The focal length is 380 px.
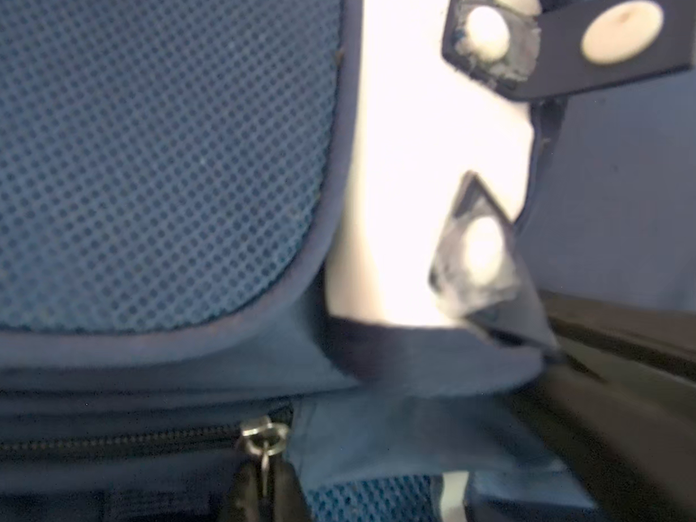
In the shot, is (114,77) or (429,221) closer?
(114,77)

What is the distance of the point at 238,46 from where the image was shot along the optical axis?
0.06 meters

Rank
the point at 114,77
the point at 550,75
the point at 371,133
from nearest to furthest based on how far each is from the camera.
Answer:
1. the point at 114,77
2. the point at 371,133
3. the point at 550,75

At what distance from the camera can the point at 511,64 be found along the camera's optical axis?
103 millimetres

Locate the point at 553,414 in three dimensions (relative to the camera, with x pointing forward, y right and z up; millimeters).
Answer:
(88, 40, -29)

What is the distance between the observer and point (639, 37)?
0.325 ft

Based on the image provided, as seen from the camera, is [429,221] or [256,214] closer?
[256,214]

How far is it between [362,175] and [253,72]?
0.085ft

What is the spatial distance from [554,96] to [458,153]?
0.03 m

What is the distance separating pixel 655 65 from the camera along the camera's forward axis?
0.318 ft

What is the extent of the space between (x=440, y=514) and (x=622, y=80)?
0.11 m

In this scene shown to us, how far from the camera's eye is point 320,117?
0.225 feet

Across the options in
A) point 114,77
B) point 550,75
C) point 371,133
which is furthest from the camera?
point 550,75

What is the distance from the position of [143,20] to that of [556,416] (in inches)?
4.06

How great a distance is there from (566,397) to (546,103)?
70 millimetres

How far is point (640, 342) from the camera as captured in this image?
8.8cm

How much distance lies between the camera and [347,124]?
0.232 feet

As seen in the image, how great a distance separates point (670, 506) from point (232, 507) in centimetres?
7.3

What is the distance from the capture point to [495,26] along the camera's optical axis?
0.327 feet

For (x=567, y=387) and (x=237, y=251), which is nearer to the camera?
(x=237, y=251)

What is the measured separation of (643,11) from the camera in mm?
100

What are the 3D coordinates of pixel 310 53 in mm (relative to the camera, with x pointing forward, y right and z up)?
(69, -7, 35)

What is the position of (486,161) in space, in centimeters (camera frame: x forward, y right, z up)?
(9.7, 3.0, 2.1)
